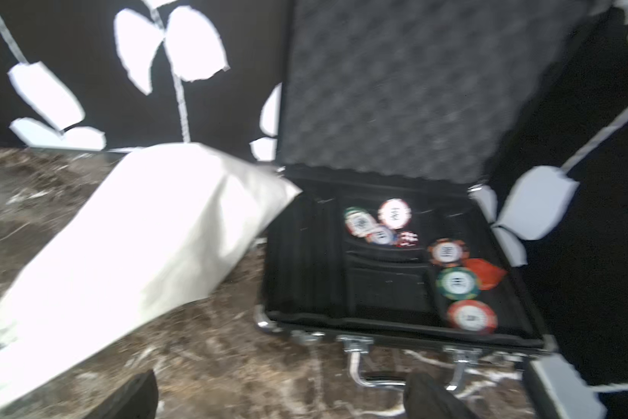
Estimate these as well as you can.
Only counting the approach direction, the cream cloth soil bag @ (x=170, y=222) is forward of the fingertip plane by 14.6 cm.
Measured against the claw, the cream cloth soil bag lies left.
